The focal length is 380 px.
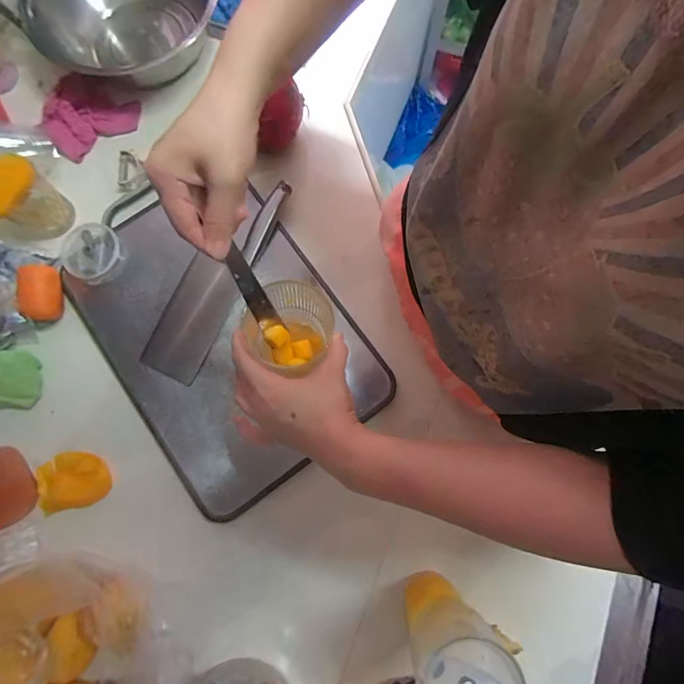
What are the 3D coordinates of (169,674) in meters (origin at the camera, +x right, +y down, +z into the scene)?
(-0.160, 0.307, 0.350)

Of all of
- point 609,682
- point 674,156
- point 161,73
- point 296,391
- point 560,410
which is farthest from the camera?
point 161,73

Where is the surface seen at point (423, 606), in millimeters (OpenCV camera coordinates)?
(82, 267, 382)

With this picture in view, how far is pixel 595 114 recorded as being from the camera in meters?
0.187

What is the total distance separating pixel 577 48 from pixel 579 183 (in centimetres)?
6.3

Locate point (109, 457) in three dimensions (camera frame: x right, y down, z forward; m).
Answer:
(-0.315, 0.156, 0.514)

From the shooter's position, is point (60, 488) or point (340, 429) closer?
point (340, 429)

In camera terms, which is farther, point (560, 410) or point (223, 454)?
point (223, 454)

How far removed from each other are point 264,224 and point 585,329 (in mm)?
438

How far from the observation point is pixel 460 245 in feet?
1.021

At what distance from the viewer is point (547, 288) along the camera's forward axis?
0.234 meters

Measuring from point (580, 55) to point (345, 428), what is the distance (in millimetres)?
272

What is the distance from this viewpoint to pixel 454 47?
4.121ft

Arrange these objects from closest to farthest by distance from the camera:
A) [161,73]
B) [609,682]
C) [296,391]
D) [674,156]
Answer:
[674,156] → [296,391] → [609,682] → [161,73]

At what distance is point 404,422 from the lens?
0.499 metres

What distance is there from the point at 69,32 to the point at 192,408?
0.606 m

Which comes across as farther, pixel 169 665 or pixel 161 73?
pixel 161 73

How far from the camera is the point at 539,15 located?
0.191m

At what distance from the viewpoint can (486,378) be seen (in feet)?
1.124

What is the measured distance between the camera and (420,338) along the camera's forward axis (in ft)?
1.436

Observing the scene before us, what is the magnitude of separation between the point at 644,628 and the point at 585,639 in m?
0.094

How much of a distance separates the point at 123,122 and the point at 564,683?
1003mm

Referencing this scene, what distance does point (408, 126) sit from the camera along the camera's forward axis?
1447 mm
